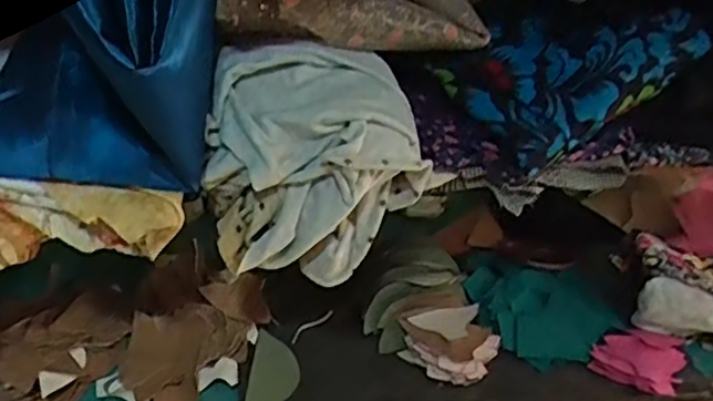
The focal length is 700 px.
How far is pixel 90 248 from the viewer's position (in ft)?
1.861

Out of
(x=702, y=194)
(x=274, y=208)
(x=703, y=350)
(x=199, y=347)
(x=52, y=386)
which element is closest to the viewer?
(x=274, y=208)

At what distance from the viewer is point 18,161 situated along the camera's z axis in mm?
527

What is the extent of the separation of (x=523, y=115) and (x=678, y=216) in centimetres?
50.7

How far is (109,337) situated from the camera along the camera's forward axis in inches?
30.17

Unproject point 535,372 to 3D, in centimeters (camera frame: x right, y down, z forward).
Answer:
(20.2, 19.4, 79.0)

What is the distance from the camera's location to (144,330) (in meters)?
0.774

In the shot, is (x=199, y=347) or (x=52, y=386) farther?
(x=199, y=347)

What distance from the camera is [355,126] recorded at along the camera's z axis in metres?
0.565

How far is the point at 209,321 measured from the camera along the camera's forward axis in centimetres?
76.5

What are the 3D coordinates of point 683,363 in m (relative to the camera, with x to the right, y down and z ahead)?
(0.373, 0.186, 0.798)

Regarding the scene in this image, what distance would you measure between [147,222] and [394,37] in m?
0.272

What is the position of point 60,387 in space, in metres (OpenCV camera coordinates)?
(-0.292, 0.184, 0.690)

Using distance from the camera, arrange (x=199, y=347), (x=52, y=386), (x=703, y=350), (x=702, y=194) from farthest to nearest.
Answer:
(x=702, y=194), (x=703, y=350), (x=199, y=347), (x=52, y=386)

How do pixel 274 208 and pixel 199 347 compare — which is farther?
pixel 199 347

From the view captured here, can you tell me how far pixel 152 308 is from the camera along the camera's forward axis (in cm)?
78.7

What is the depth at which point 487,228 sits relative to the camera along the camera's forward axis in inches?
38.07

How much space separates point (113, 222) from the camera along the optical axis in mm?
547

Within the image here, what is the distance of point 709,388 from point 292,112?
0.596 meters

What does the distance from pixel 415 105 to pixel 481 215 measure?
13.75 inches

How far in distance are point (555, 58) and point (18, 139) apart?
0.467 metres

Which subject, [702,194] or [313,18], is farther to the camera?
[702,194]

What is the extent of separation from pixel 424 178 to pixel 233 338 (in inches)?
11.69
